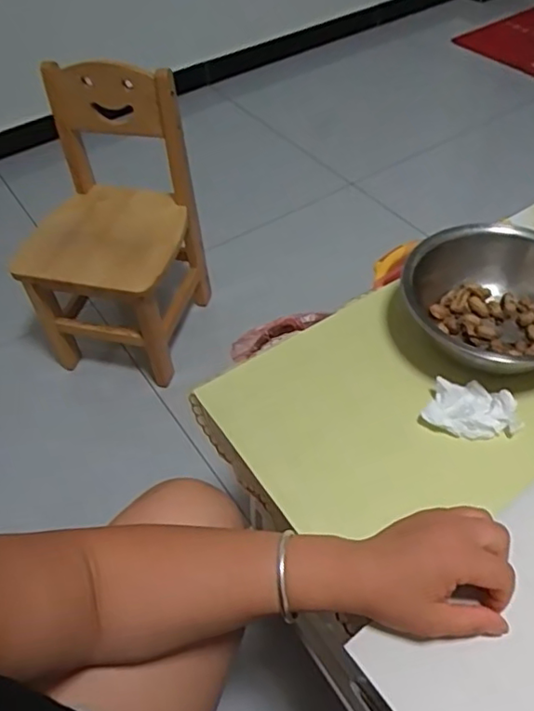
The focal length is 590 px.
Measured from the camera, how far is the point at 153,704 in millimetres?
471

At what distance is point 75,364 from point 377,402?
31.66 inches

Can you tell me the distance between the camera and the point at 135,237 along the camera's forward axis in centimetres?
107.7

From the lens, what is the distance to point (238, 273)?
4.826 feet

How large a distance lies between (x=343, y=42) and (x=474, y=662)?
2101mm

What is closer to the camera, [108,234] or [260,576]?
[260,576]

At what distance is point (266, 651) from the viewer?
2.928 feet

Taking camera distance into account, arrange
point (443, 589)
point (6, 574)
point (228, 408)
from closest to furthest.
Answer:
1. point (6, 574)
2. point (443, 589)
3. point (228, 408)

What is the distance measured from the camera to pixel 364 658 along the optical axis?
43.2 cm

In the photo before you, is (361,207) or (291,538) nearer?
(291,538)

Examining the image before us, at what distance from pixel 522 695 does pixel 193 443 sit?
0.909 m

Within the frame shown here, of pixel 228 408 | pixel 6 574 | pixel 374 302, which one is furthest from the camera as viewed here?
pixel 374 302

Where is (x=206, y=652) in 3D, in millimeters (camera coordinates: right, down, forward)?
(-51, 250, 496)

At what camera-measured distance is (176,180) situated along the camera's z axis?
44.13 inches

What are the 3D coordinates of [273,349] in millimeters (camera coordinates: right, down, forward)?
(6, -6, 625)

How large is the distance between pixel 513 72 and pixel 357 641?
220.6cm

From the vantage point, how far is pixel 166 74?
2.982 ft

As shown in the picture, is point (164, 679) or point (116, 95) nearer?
point (164, 679)

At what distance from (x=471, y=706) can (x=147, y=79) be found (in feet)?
2.976

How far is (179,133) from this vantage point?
1.027 m

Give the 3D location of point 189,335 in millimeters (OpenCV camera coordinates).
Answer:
(-183, -46, 1392)

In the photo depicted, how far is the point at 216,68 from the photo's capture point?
1.896m

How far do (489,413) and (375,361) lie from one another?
126mm
